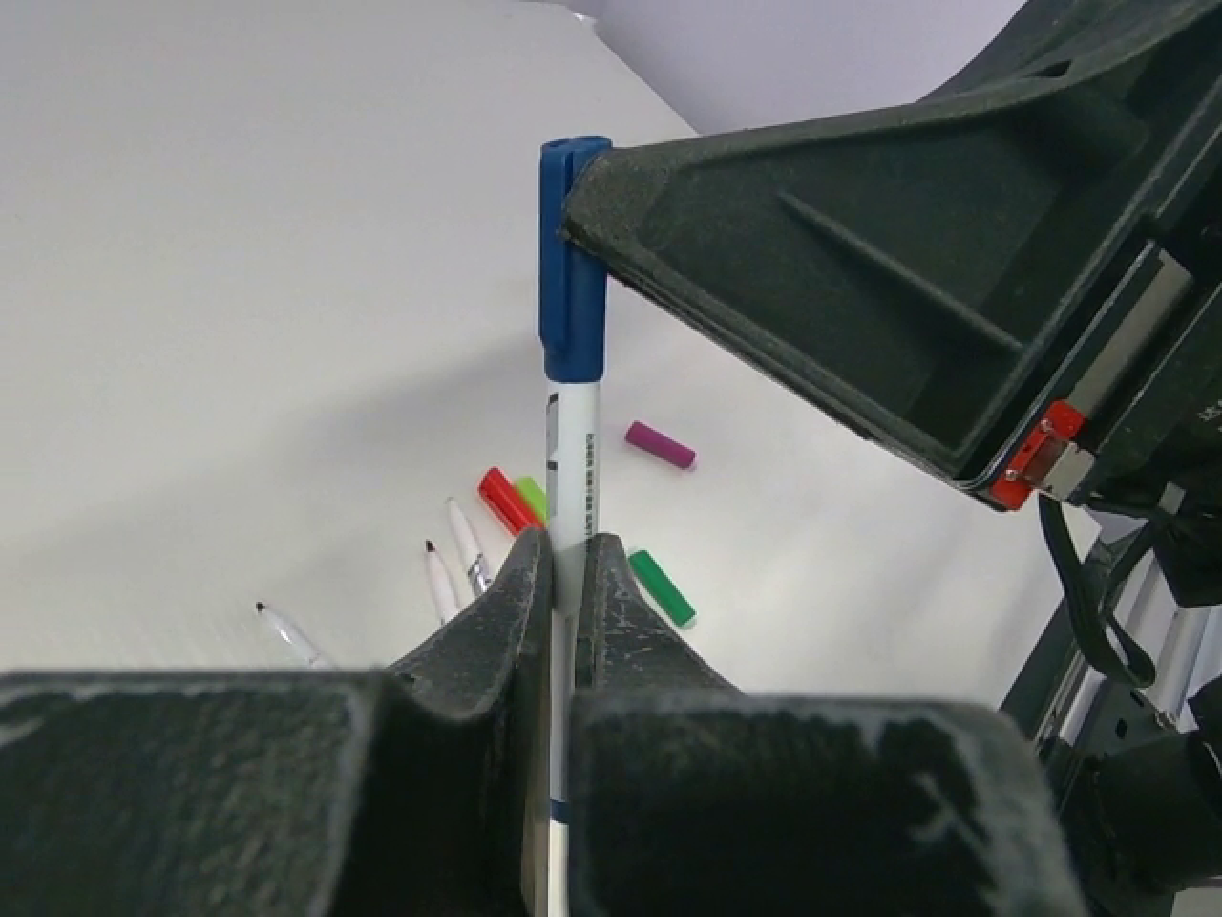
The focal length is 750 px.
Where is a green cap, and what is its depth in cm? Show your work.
Location: (669, 597)
Opposite edges: (632, 553), (690, 624)
Span in the image = √((690 − 632)² + (624 − 553)²) = 92 px
Physical span ≈ 4.4 cm
Depth = focal length × physical span / span in the image = 750 × 4.4 / 92 = 35.9 cm
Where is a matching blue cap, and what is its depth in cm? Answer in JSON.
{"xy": [569, 276], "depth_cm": 12.6}
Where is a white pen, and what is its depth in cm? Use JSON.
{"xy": [270, 616], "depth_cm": 28.5}
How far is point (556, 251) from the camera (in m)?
0.12
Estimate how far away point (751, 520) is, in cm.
43.0
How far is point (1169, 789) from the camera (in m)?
0.36
